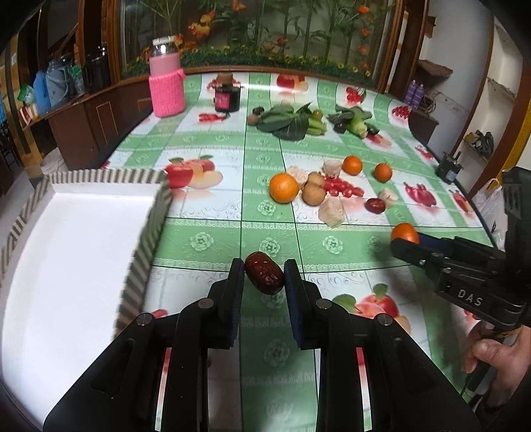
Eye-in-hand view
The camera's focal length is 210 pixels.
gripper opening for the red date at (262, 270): 0.7 in
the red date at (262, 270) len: 1.1 in
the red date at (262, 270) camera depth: 4.5 in
